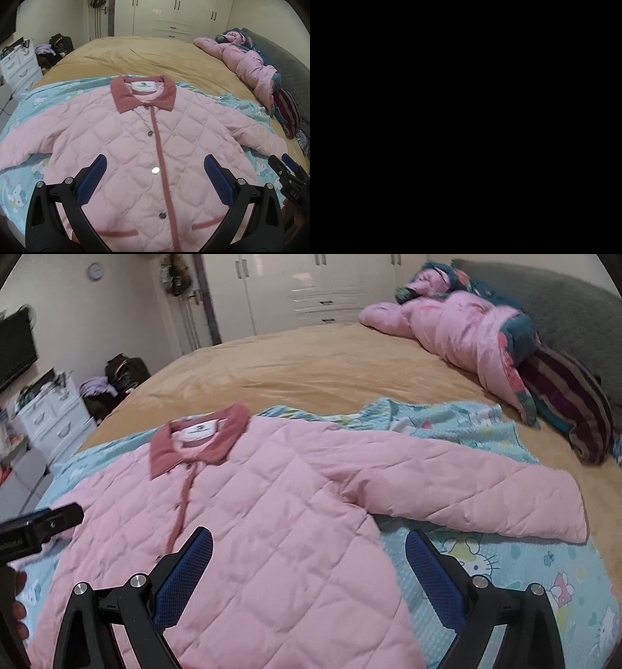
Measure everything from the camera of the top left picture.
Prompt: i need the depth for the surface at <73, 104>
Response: 0.323 m

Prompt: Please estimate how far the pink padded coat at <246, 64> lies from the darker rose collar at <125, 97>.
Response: 0.910 m

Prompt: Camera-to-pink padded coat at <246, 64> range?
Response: 0.623 m

